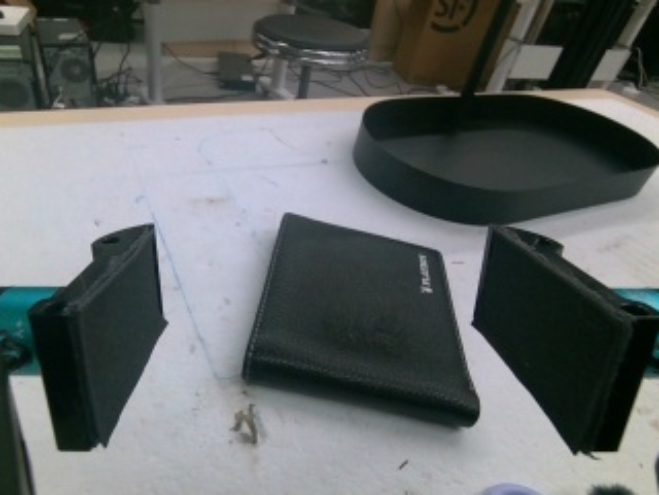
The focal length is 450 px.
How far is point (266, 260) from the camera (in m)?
0.25
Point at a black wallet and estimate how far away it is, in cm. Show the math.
Position in the image: (355, 339)
Endpoints: (262, 296), (457, 338)
Size in the image = sqrt((457 - 262)**2 + (338 - 296)**2) = 199 px
True size ~ 9.3 cm
Depth = focal length * true size / size in the image = 450 * 9.3 / 199 = 21.0 cm
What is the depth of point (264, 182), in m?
0.32
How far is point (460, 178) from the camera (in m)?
0.37
